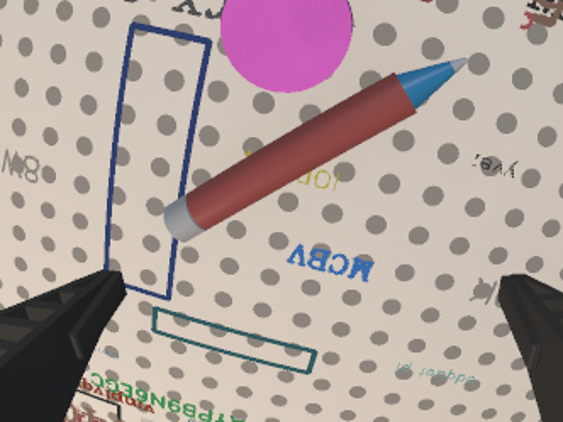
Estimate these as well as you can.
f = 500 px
Forward gap along the approach axis between gripper tips and the cylinder? 6.3 cm.
What direction, left or right, puts the gripper in line with the cylinder? Left.
How far forward until the jaws are level with the point at column 458, row 370? 10.1 cm.
which way to nudge the arm for the point at column 458, row 370, left or right Right.
Which way is the point at column 207, row 416 from the hand, and how far along each of the hand's axes? Left 7.7 cm, down 16.5 cm and forward 10.1 cm.
